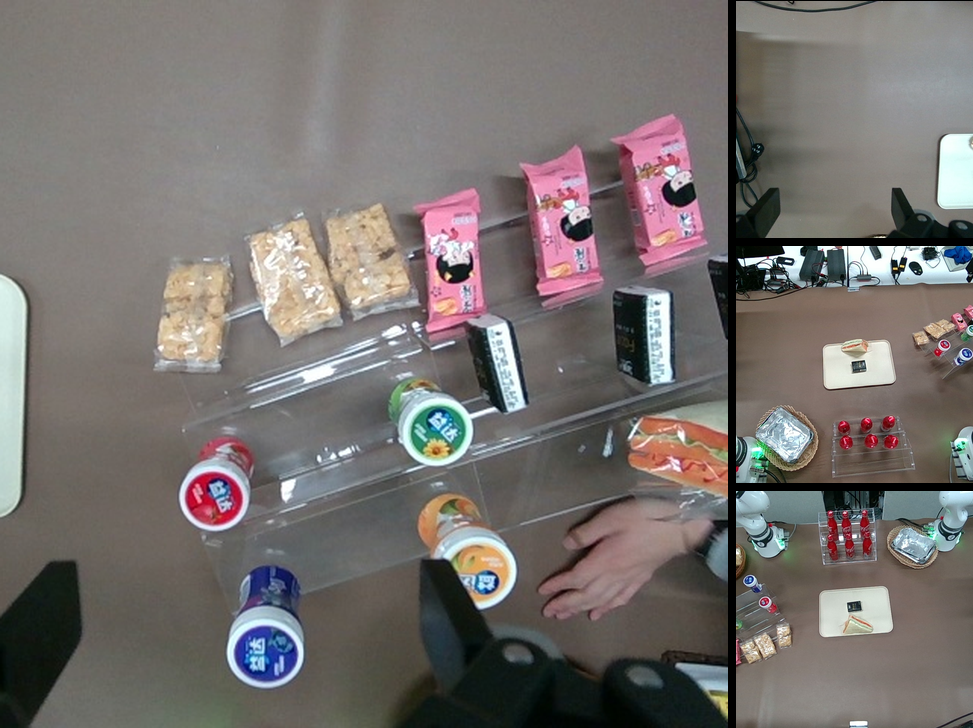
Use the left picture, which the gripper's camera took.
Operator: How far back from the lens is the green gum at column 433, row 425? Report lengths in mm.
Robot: Estimated at 451 mm.
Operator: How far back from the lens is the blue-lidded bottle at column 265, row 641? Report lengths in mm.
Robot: Estimated at 409 mm.
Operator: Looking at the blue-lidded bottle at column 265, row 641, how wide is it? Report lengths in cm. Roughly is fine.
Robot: I'd estimate 5 cm.
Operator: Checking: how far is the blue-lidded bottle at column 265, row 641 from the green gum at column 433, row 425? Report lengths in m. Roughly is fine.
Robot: About 0.20 m apart.
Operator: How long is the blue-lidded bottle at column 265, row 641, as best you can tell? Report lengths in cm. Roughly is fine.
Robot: 9 cm end to end.
